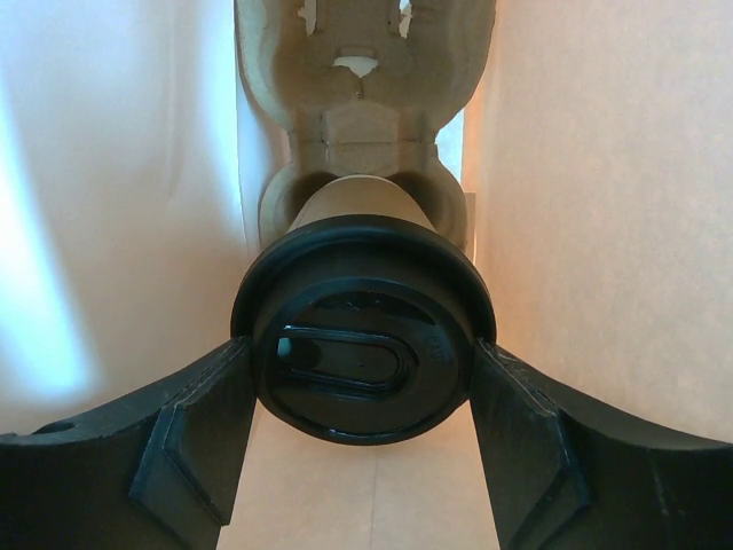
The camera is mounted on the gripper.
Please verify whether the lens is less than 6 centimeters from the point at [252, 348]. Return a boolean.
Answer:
False
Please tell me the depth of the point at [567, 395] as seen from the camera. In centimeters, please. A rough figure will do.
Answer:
9 centimeters
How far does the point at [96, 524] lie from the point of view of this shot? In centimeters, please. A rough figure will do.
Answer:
6 centimeters
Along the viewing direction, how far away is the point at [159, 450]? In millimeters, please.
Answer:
79 millimeters
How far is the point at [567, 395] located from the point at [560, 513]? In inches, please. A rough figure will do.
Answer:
1 inch
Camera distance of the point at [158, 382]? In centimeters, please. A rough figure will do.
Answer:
10 centimeters
